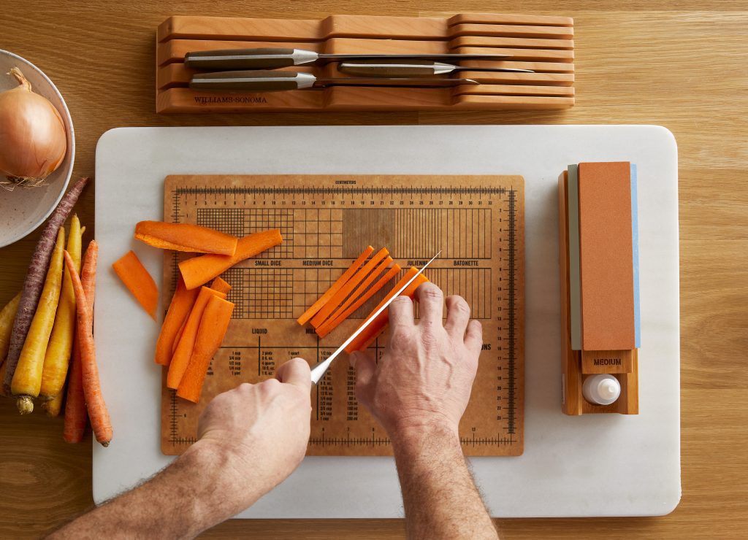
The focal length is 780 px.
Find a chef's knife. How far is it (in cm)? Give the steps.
Pixel: (304, 59)
Endpoints: (185, 59), (510, 55)
Apparent size = √((510 − 185)² + (59 − 55)²) = 325 px
Actual size ≈ 33.3 cm
Depth = focal length × actual size ÷ apparent size = 780 × 33.3 ÷ 325 = 79.9 cm
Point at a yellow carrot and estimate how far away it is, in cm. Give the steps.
Pixel: (39, 333)
Endpoints: (20, 411), (64, 230)
Apparent size = √((64 − 20)² + (411 − 230)²) = 186 px
Actual size ≈ 19.1 cm
Depth = focal length × actual size ÷ apparent size = 780 × 19.1 ÷ 186 = 80.1 cm
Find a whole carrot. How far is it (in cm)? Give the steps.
Pixel: (90, 363)
Endpoints: (69, 253), (104, 446)
Apparent size = √((104 − 69)² + (446 − 253)²) = 196 px
Actual size ≈ 20.2 cm
Depth = focal length × actual size ÷ apparent size = 780 × 20.2 ÷ 196 = 80.4 cm
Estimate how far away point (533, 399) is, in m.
0.832
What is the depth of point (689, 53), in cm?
84.7
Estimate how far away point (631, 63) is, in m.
0.847
